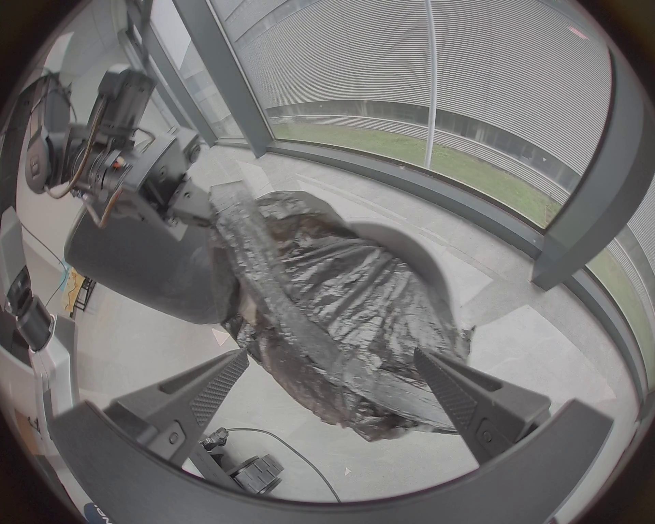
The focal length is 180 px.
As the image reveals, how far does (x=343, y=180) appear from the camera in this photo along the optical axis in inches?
25.63

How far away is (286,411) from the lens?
33.3cm

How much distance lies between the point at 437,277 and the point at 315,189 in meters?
0.60

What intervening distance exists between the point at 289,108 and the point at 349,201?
58.0cm

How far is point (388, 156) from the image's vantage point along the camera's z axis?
56.9cm

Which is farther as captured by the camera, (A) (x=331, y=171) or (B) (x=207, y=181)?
(B) (x=207, y=181)

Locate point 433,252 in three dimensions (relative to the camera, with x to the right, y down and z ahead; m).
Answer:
(0.118, -0.012, 0.181)

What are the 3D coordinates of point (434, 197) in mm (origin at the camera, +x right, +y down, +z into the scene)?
(329, -203, 478)

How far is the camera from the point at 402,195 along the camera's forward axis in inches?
21.30

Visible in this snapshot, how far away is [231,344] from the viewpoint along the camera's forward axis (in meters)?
0.44

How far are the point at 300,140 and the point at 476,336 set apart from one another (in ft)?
3.49

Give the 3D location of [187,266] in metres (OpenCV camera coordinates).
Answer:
(-0.280, 0.006, 0.293)

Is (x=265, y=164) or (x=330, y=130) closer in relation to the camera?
(x=330, y=130)

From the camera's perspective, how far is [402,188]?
0.55 meters

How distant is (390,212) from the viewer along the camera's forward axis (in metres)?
0.52

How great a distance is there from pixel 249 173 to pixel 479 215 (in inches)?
42.13

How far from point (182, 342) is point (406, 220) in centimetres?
84.6

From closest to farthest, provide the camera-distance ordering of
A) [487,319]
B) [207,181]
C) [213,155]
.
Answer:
1. [487,319]
2. [207,181]
3. [213,155]

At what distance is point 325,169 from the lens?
28.06 inches

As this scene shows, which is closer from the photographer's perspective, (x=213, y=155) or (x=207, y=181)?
(x=207, y=181)

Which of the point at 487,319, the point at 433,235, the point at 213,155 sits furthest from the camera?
the point at 213,155

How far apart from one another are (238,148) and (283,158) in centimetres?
68.6

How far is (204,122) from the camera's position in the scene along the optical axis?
1362 mm
